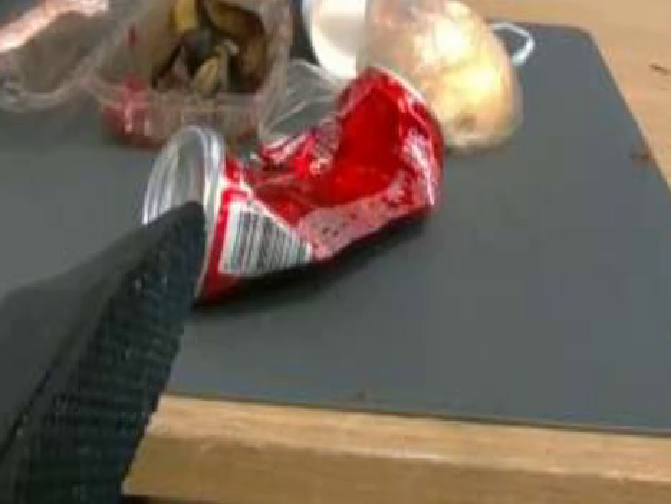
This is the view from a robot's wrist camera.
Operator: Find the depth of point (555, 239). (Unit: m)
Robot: Approx. 0.305 meters
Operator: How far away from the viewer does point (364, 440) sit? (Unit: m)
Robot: Approx. 0.222 meters
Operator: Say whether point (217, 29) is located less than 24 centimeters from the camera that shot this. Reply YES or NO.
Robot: NO
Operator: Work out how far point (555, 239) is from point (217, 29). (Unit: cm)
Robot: Approx. 27.4 centimeters
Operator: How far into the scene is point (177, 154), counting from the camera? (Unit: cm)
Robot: Approx. 27.8 centimeters
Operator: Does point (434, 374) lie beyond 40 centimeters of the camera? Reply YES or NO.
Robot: NO
